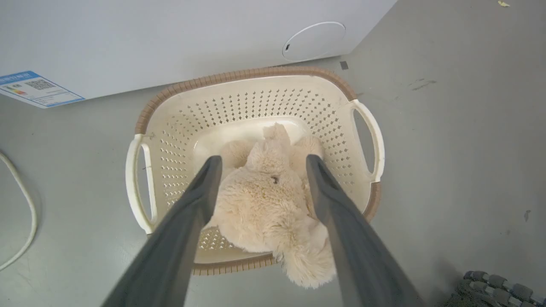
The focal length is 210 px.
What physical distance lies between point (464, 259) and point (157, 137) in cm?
64.0

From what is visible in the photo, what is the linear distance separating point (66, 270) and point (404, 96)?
30.13 inches

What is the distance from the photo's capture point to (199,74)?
37.5 centimetres

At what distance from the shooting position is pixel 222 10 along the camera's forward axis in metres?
0.247

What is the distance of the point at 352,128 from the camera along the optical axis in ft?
0.995

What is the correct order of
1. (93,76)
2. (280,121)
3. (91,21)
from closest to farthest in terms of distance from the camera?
(91,21) → (93,76) → (280,121)

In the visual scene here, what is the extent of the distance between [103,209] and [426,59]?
78.5cm

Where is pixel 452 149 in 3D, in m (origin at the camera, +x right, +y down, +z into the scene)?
(0.431, 0.002, 0.470)

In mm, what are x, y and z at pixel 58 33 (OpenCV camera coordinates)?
(-234, -129, 220)

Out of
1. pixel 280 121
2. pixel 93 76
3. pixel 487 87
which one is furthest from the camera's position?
pixel 487 87

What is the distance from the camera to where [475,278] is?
0.364 metres

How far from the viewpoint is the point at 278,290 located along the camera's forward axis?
379 millimetres

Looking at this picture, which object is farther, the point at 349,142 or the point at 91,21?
the point at 349,142

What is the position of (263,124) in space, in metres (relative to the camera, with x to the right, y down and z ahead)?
(-0.011, -0.048, 0.416)

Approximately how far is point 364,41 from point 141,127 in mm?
510

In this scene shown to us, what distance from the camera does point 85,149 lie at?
1.247 ft

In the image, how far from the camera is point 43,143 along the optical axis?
1.220 feet

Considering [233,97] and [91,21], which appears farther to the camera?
[233,97]

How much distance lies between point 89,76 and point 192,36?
0.174 m

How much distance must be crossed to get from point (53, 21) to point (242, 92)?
219 millimetres

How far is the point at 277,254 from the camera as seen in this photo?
0.208 metres

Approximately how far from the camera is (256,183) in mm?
229

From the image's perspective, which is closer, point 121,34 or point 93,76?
point 121,34
